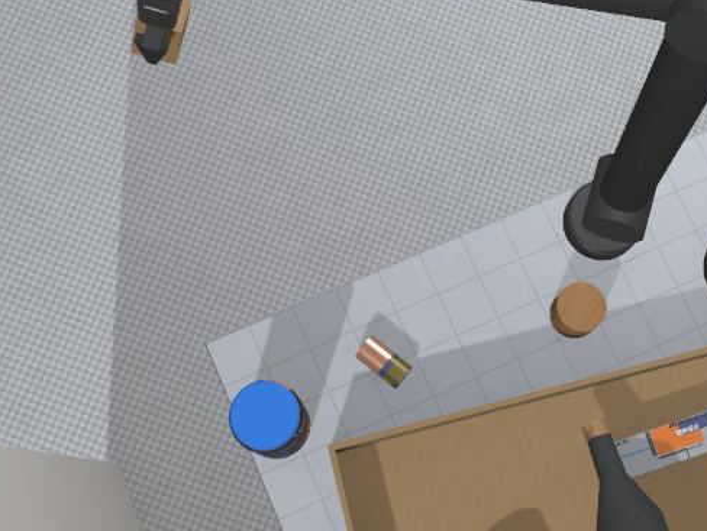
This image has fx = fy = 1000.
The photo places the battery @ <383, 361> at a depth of 116.6cm.
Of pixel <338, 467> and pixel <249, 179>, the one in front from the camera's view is pixel <338, 467>.
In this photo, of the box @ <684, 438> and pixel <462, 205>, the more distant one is pixel <462, 205>.
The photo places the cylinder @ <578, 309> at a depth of 116.0cm.
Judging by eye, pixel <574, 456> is 116.6cm from the camera.
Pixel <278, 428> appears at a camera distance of 103.1cm.
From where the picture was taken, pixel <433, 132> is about 204.9cm away.
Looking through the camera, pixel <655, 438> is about 113.2cm away.
